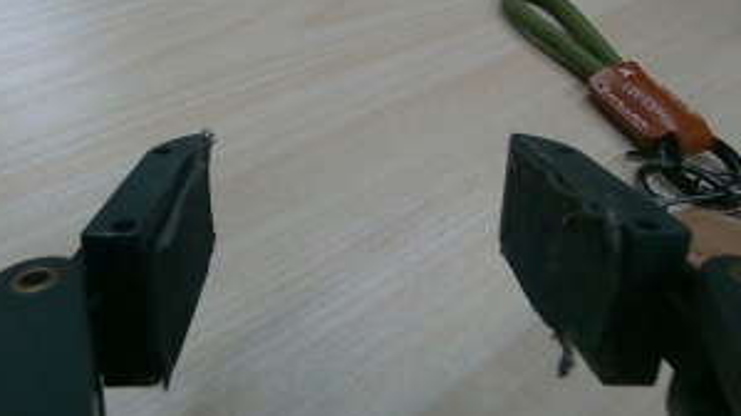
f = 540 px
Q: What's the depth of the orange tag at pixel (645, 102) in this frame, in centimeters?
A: 18.0
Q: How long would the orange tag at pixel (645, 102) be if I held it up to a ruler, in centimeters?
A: 4.1
